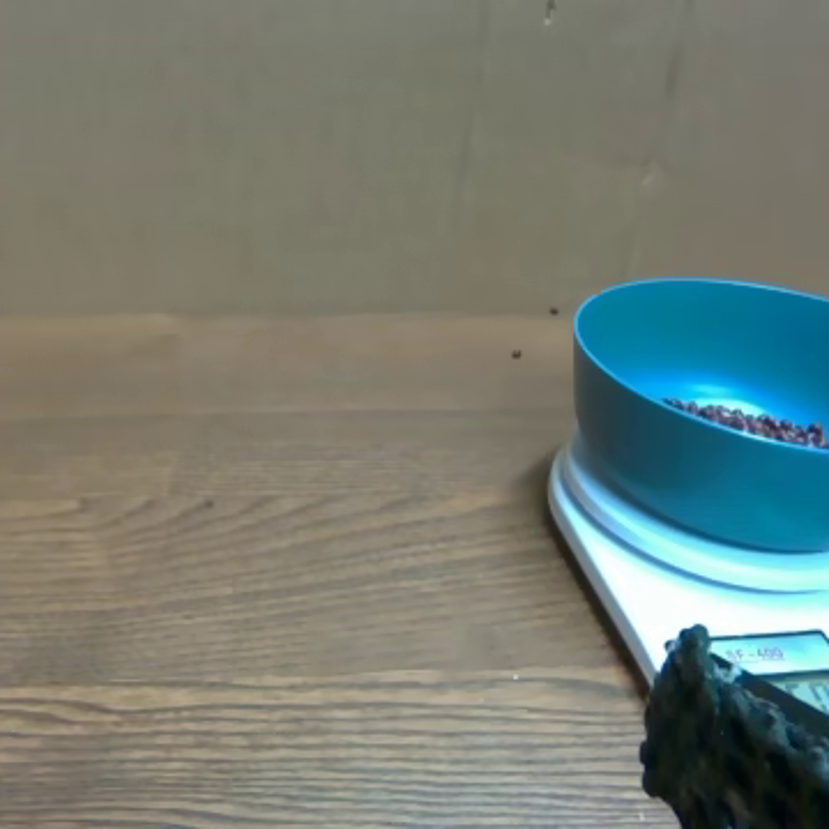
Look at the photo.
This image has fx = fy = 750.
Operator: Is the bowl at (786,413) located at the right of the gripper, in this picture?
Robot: yes
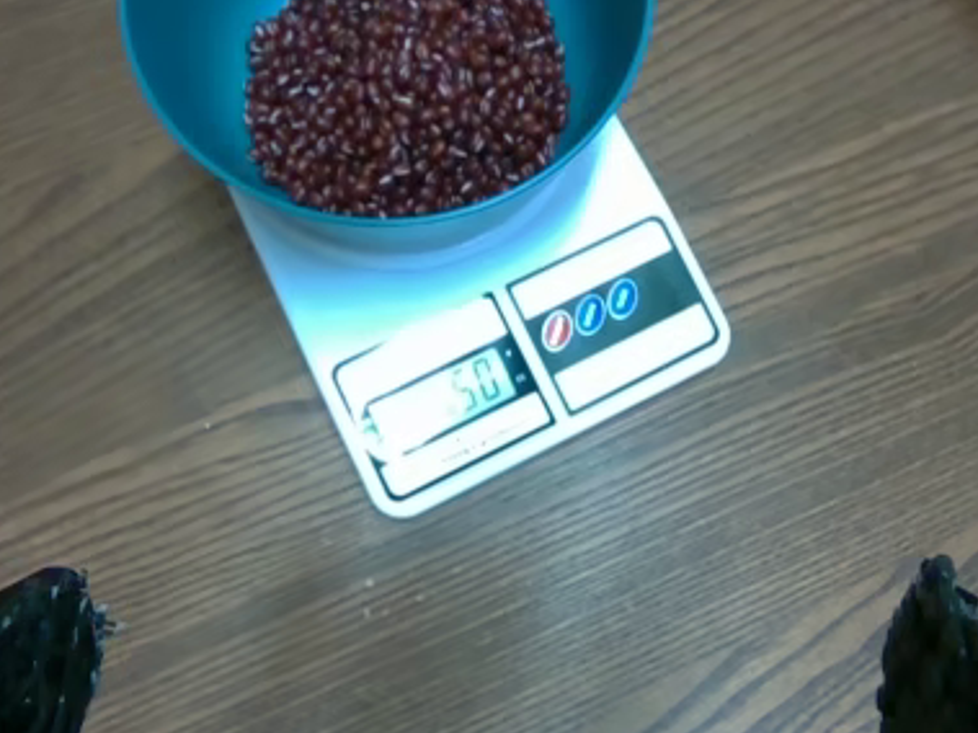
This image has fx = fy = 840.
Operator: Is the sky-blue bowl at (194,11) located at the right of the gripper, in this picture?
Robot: no
